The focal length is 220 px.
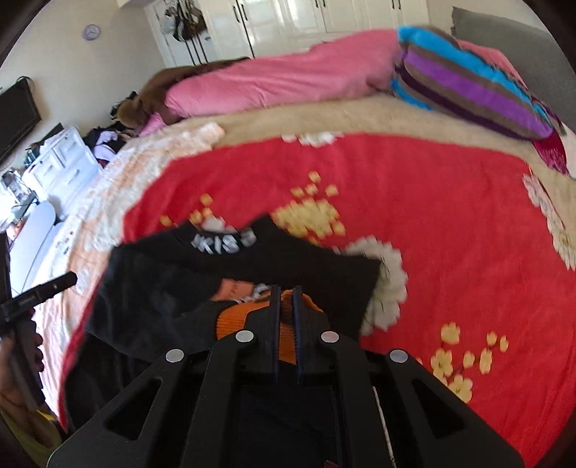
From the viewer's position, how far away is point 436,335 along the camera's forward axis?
0.164m

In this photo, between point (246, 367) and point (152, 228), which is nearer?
point (246, 367)

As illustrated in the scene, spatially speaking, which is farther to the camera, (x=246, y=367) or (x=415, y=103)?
(x=415, y=103)

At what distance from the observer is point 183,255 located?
278mm

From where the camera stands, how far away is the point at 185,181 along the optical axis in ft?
1.262

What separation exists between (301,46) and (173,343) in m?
2.553

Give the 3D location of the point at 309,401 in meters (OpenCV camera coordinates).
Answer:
(0.018, 0.136, 0.144)

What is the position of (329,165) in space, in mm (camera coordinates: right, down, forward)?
(67, -109, 343)

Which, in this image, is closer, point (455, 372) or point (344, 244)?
point (455, 372)

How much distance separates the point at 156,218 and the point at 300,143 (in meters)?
0.296

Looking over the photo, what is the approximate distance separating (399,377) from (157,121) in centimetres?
113.4

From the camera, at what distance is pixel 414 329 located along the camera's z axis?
175 millimetres

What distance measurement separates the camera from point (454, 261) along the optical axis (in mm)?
204

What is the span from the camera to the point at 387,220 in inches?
10.17

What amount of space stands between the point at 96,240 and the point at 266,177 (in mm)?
436

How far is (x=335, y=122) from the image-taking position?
487 mm

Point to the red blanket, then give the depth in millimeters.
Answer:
(434, 235), 231 millimeters

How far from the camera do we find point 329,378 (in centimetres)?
6.0
